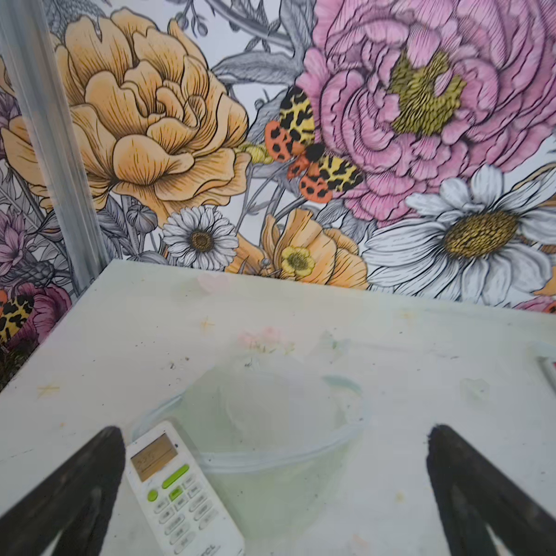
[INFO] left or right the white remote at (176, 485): left
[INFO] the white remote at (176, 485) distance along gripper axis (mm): 121
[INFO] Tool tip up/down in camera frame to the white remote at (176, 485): down
